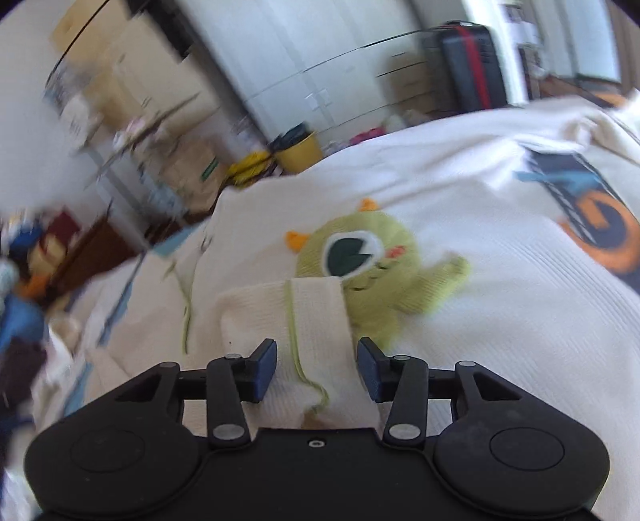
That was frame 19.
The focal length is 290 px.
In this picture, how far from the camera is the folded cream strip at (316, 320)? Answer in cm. 14.9
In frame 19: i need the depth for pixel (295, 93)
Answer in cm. 138.8
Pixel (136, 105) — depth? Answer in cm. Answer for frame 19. 140.8
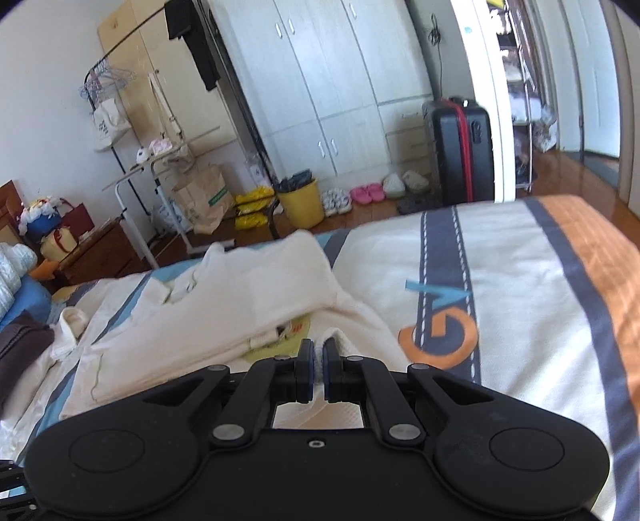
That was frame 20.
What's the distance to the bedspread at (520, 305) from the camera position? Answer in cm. 25.4
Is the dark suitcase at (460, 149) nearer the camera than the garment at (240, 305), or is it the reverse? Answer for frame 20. garment
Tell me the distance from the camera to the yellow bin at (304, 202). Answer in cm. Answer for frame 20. 147.9
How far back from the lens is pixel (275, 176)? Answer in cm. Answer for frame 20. 167.4
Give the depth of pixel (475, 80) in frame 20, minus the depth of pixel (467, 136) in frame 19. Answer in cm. 55.6
